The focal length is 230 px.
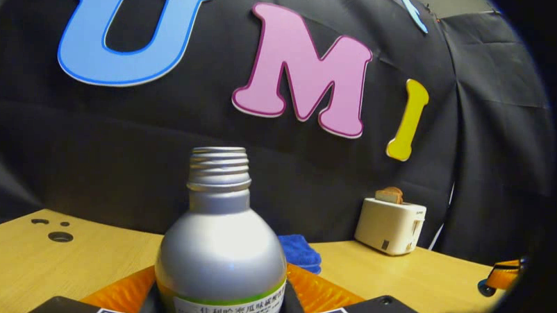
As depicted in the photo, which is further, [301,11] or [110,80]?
[301,11]

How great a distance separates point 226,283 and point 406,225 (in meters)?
0.481

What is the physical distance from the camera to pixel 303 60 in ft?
1.227

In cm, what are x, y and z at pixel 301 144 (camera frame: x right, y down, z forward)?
(4.3, -2.4, 40.6)

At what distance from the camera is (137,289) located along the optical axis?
0.067 m

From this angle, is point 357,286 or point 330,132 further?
point 330,132

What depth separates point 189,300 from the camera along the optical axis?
0.058 m

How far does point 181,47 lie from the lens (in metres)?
0.287

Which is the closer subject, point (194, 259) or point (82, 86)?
point (194, 259)

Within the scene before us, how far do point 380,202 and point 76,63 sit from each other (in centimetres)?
68.1

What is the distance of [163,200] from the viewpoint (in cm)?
32.1

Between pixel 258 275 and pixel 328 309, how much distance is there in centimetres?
3.6

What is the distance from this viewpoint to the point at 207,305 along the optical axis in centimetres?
5.8

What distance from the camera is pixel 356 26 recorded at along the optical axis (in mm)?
439

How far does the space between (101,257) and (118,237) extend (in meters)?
0.081

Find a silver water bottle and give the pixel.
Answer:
[219,269]

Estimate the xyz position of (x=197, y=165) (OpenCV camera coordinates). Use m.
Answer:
(-0.029, 0.004, 0.077)

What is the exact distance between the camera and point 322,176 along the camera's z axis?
0.441m
